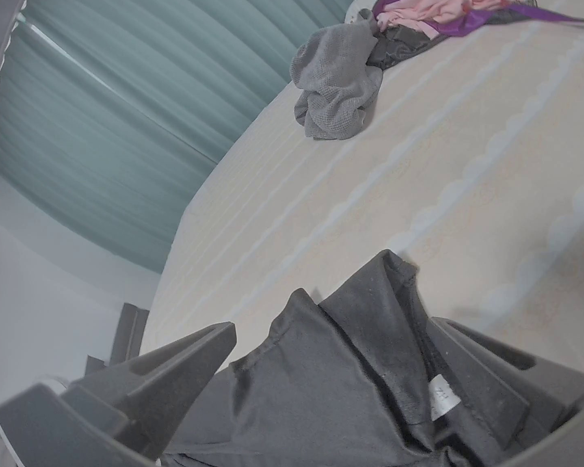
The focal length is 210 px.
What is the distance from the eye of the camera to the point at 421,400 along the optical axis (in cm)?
8.4

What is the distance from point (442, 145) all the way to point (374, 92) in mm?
182

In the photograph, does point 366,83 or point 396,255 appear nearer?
point 396,255

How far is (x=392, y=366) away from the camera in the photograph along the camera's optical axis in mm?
106

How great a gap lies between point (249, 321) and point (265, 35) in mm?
1558

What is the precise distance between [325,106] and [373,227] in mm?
180

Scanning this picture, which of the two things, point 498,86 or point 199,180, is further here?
point 199,180

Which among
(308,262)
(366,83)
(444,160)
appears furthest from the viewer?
(366,83)

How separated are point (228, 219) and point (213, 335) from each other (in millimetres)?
450

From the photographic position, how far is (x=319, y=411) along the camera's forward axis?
124 millimetres

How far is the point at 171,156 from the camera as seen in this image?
1.502 m

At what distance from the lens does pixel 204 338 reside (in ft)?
0.255

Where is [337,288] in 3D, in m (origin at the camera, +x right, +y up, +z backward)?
(0.037, -0.046, -0.172)

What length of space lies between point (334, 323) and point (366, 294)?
0.034 metres

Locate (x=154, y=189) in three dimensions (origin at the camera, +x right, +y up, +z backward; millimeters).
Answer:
(-1213, 364, -1673)

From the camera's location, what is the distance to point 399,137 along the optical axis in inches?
7.55

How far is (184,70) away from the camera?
43.61 inches

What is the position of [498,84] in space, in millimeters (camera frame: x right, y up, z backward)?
(195, 145, -113)

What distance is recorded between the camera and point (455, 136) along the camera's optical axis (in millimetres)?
138

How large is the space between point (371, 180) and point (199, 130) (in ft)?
5.177

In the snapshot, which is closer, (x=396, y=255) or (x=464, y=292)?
(x=464, y=292)

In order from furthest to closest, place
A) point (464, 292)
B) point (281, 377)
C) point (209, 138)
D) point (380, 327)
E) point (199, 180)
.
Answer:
point (199, 180) → point (209, 138) → point (281, 377) → point (380, 327) → point (464, 292)

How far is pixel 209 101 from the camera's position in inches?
49.87
